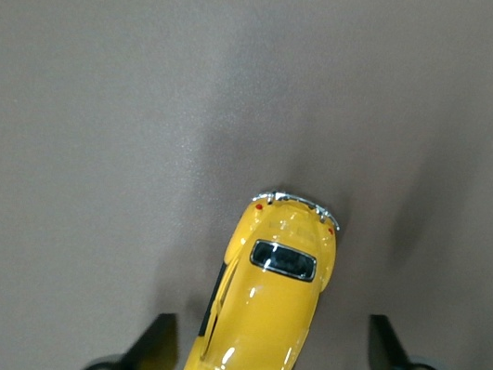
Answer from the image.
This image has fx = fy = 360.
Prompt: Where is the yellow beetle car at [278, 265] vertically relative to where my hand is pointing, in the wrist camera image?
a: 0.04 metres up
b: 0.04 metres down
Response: a

